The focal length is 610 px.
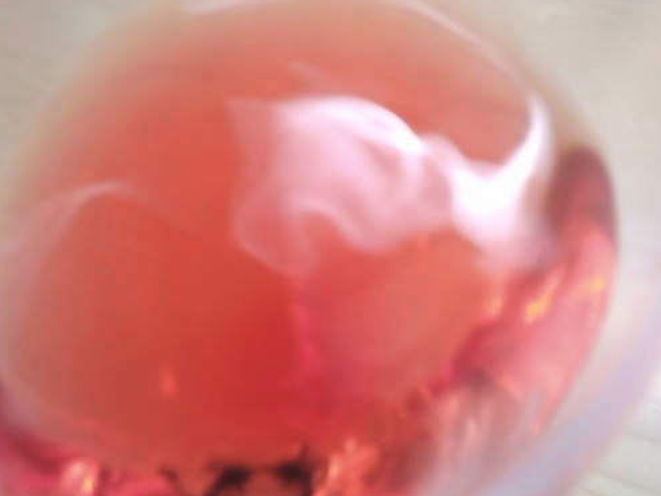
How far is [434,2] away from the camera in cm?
36.4

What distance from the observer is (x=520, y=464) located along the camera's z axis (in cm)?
19.7

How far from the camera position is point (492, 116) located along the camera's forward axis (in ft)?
0.966

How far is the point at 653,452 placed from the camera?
0.619 feet

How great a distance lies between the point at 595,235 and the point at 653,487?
0.097 metres

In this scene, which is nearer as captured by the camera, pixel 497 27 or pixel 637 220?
pixel 637 220

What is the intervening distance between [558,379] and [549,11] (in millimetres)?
213

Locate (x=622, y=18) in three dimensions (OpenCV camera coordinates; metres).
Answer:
(0.146, -0.115, 0.305)

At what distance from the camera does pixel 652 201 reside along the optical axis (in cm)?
23.8

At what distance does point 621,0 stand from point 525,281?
6.84 inches

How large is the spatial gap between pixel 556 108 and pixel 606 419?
150mm

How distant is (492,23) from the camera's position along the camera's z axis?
0.336 metres

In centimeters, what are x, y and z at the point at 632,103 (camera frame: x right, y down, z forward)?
(13.4, -6.4, 27.0)

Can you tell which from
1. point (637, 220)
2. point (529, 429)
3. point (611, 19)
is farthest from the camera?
point (611, 19)

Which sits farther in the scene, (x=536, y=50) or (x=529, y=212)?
(x=536, y=50)

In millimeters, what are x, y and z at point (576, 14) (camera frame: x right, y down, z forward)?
(129, -122, 320)

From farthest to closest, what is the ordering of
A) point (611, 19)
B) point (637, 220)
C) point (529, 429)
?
1. point (611, 19)
2. point (637, 220)
3. point (529, 429)

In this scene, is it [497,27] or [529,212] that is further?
[497,27]

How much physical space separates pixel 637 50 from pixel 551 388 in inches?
6.98

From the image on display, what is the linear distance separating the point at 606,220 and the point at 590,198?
0.013m

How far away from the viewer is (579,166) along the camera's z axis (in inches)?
10.30

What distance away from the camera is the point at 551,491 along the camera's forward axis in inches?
7.55

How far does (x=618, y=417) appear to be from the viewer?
0.652ft
